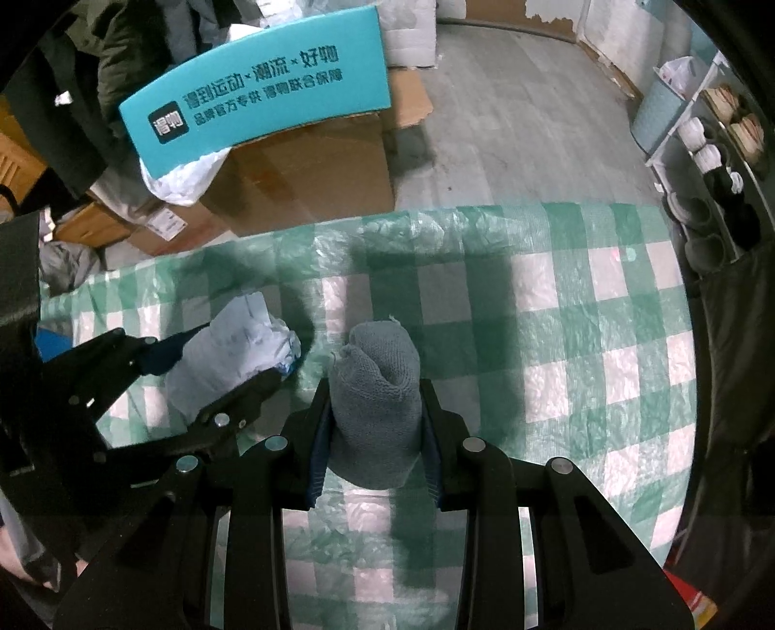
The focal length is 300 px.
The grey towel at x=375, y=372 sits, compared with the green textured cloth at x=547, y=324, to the left in the photo.
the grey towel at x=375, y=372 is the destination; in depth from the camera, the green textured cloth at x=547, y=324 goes closer
